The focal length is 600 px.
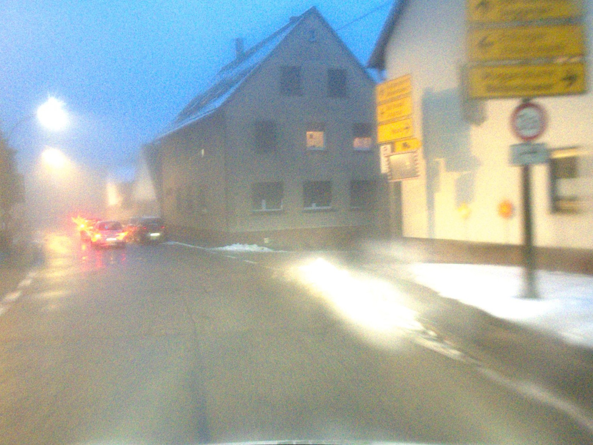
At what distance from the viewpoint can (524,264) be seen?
1375 centimetres

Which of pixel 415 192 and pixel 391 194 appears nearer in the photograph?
pixel 391 194

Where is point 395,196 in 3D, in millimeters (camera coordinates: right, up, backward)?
(2682, 677, -16265)

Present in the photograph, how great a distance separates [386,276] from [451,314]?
4816mm

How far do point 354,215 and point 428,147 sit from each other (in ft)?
53.9

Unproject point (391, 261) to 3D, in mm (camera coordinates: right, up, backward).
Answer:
(2585, -1018, -16277)

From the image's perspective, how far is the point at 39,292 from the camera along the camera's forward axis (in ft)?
44.0

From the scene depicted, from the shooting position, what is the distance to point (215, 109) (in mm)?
29570

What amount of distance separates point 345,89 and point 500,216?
1916cm

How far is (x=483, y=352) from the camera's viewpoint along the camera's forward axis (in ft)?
22.9

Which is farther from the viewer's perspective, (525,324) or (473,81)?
(473,81)

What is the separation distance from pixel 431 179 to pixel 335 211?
1588 cm

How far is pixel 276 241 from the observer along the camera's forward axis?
101ft

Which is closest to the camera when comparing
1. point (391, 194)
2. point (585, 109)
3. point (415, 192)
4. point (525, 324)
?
point (525, 324)

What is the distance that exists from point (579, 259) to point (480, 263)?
275 cm

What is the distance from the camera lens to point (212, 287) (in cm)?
1371

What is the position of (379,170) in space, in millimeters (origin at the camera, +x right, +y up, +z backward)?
(2249, 1341, -16284)

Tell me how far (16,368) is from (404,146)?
36.6 ft

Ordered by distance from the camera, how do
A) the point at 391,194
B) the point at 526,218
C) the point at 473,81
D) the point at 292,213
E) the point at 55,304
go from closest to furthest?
the point at 473,81, the point at 55,304, the point at 526,218, the point at 391,194, the point at 292,213

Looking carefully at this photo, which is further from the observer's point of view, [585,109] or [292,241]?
[292,241]

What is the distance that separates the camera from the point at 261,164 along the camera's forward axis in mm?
30511

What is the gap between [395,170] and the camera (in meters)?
15.5

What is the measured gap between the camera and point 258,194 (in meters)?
30.8
